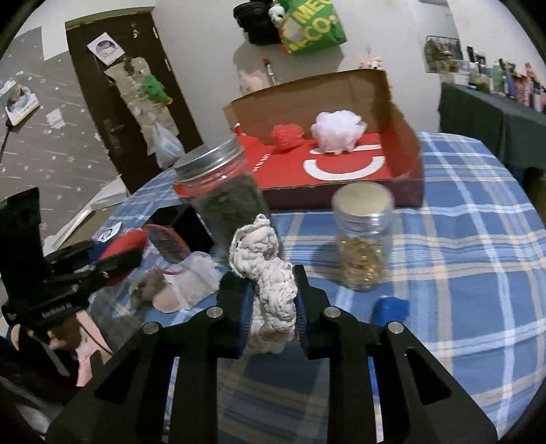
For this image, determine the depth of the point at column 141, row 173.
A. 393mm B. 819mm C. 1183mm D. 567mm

C

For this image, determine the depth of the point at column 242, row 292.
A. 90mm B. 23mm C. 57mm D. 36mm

A

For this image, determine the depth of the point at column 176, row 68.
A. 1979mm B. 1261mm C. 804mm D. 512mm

B

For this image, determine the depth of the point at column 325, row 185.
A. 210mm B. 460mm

A

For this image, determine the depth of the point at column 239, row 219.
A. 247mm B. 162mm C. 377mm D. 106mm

B

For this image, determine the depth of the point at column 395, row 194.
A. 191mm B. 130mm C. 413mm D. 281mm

A

